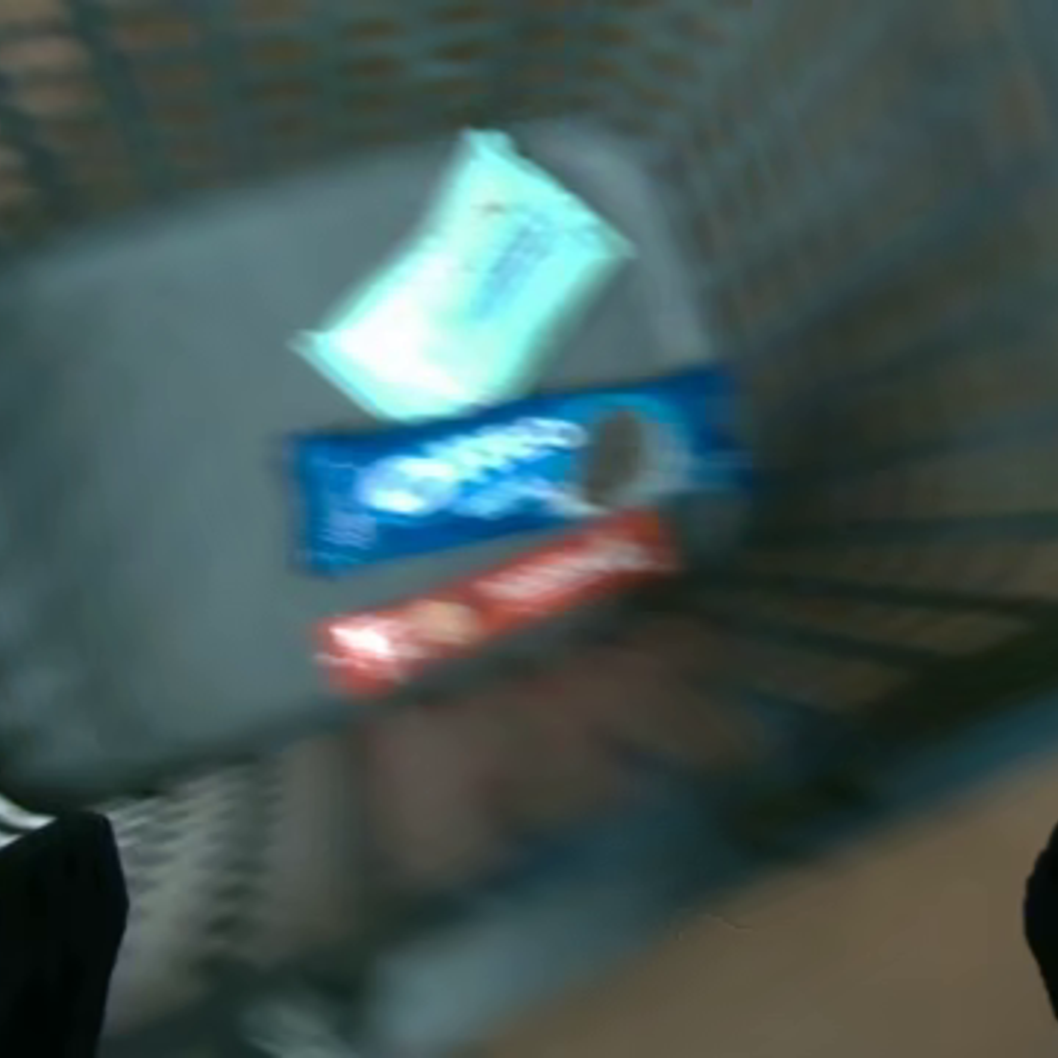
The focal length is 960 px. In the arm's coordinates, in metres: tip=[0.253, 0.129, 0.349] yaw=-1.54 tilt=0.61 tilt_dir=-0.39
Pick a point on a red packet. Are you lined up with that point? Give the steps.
Red packet: at (377, 645)
Spot straight below the gripper: (357, 678)
Offset right in the picture ≈ 0.007 m
Offset up in the picture ≈ 0.015 m
Picture right, in the arm's axes = (cos(yaw), sin(yaw)) = (cos(-1.54), sin(-1.54)) = (0.031, -1.000)
Picture up, in the arm's axes = (-sin(yaw), cos(yaw)) = (1.000, 0.031)
Move = offset right * picture right + offset up * picture up = 0.007 * (0.031, -1.000) + 0.015 * (1.000, 0.031) = (0.015, -0.007) m
Target = tip + move = (0.253, 0.129) + (0.015, -0.007) = (0.268, 0.122) m
Distance to move = sqrt(0.015^2 + (-0.007)^2) = 0.017 m
Lined up (within 0.02 m)? 0.017 < 0.02, so yes
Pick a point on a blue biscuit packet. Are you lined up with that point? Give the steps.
Blue biscuit packet: at (548, 459)
Spot straight below the gripper: (357, 678)
Offset right in the picture ≈ 0.077 m
Offset up in the picture ≈ 0.096 m
Picture right, in the arm's axes = (cos(yaw), sin(yaw)) = (cos(-1.54), sin(-1.54)) = (0.031, -1.000)
Picture up, in the arm's axes = (-sin(yaw), cos(yaw)) = (1.000, 0.031)
Move = offset right * picture right + offset up * picture up = 0.077 * (0.031, -1.000) + 0.096 * (1.000, 0.031) = (0.098, -0.074) m
Target = tip + move = (0.253, 0.129) + (0.098, -0.074) = (0.351, 0.055) m
Distance to move = sqrt(0.098^2 + (-0.074)^2) = 0.123 m
Lined up (within 0.02 m)? 0.123 >= 0.02, so no
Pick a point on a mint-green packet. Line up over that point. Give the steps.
Mint-green packet: at (430, 348)
Spot straight below the gripper: (357, 678)
Offset right in the picture ≈ 0.025 m
Offset up in the picture ≈ 0.142 m
Picture right, in the arm's axes = (cos(yaw), sin(yaw)) = (cos(-1.54), sin(-1.54)) = (0.031, -1.000)
Picture up, in the arm's axes = (-sin(yaw), cos(yaw)) = (1.000, 0.031)
Move = offset right * picture right + offset up * picture up = 0.025 * (0.031, -1.000) + 0.142 * (1.000, 0.031) = (0.143, -0.021) m
Target = tip + move = (0.253, 0.129) + (0.143, -0.021) = (0.396, 0.108) m
Distance to move = sqrt(0.143^2 + (-0.021)^2) = 0.145 m
Lined up before moving (within 0.02 m)? 0.145 >= 0.02, so no
